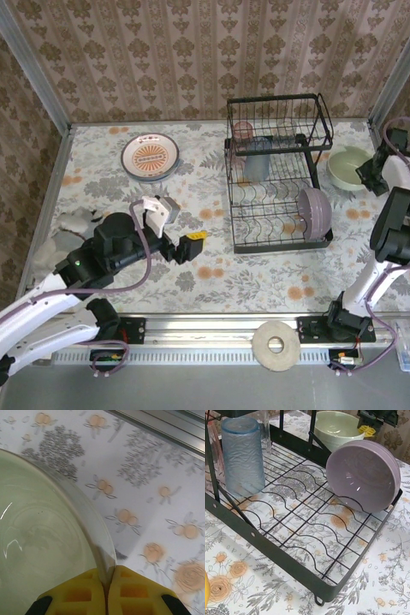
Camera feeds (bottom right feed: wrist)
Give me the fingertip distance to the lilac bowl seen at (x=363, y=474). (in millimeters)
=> The gap is 406 mm.
